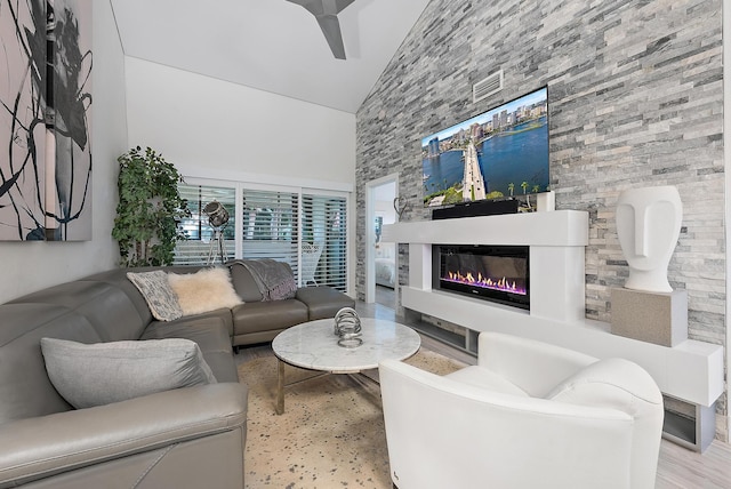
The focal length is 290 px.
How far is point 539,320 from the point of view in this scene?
2.16 metres

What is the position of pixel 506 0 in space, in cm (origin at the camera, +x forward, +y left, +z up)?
(269, -132, 228)

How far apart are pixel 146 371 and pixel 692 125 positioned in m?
2.86

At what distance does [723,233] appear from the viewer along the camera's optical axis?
1.56 m

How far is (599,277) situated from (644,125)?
3.41 ft

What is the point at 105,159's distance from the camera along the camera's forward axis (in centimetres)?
272

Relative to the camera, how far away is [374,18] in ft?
11.9

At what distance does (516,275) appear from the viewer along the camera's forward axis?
2.51 meters

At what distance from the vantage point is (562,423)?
0.77 meters

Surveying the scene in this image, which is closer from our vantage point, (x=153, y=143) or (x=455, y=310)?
(x=455, y=310)

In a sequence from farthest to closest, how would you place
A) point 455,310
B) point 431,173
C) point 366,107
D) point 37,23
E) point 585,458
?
point 366,107
point 431,173
point 455,310
point 37,23
point 585,458

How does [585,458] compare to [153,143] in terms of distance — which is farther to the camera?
[153,143]

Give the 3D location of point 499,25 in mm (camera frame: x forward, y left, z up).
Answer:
(2748, -1281, 2088)

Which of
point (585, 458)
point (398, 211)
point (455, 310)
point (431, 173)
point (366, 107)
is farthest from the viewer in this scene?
point (366, 107)

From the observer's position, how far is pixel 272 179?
4.46m

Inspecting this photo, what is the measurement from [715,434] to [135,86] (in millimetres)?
6059

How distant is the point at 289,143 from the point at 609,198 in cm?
413

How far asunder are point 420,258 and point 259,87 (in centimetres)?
350

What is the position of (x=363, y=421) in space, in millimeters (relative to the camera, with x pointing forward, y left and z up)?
(1727, 10, -1058)

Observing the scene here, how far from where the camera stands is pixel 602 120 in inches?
80.7

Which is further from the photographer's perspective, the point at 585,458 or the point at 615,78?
the point at 615,78

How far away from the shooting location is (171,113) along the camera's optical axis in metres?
3.82

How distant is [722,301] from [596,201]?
0.85 m
